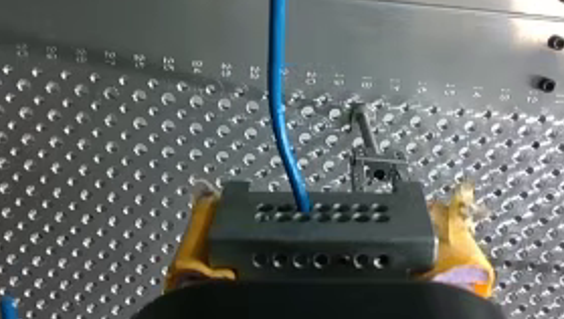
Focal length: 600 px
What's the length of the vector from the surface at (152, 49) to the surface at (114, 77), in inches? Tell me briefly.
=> ~1.4 inches
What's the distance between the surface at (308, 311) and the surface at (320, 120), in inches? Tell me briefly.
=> About 14.3 inches.
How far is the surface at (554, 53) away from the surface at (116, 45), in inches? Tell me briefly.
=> Around 12.0 inches.
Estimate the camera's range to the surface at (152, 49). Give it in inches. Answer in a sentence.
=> It's 16.9 inches away.
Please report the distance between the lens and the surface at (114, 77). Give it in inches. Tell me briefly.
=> Somewhere near 17.2 inches.
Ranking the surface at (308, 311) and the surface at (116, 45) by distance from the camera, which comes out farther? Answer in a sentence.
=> The surface at (116, 45), it's more distant.
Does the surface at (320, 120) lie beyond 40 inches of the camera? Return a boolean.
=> False
